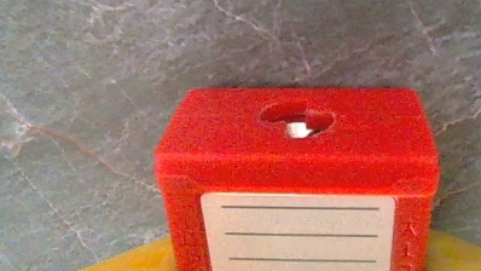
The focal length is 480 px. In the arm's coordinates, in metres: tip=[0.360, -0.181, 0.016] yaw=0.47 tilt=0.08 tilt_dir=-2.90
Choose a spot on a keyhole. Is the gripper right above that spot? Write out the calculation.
Keyhole: pixel (297, 119)
Spot straight below the gripper: (307, 255)
Gap right in the picture ≈ 0.000 m
Gap up in the picture ≈ 0.034 m
Picture right, in the arm's axes = (cos(yaw), sin(yaw)) = (cos(0.47), sin(0.47)) = (0.892, 0.453)
Picture up, in the arm's axes = (-sin(yaw), cos(yaw)) = (-0.453, 0.892)
Move = gap right · picture right + gap up · picture up = 0.000 · (0.892, 0.453) + 0.034 · (-0.453, 0.892) = (-0.015, 0.030) m
Target = tip + move = (0.360, -0.181) + (-0.015, 0.030) = (0.345, -0.151) m
Distance to move = √((-0.015)² + 0.030²) = 0.034 m
Lined up (within 0.02 m)? 0.034 ≥ 0.02, so no
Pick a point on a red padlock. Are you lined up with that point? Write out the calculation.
Red padlock: pixel (297, 212)
Spot straight below the gripper: (307, 255)
Gap right in the picture ≈ 0.001 m
Gap up in the picture ≈ 0.026 m
Picture right, in the arm's axes = (cos(yaw), sin(yaw)) = (cos(0.47), sin(0.47)) = (0.892, 0.453)
Picture up, in the arm's axes = (-sin(yaw), cos(yaw)) = (-0.453, 0.892)
Move = gap right · picture right + gap up · picture up = 0.001 · (0.892, 0.453) + 0.026 · (-0.453, 0.892) = (-0.011, 0.024) m
Target = tip + move = (0.360, -0.181) + (-0.011, 0.024) = (0.349, -0.157) m
Distance to move = √((-0.011)² + 0.024²) = 0.026 m
Lined up (within 0.02 m)? 0.026 ≥ 0.02, so no
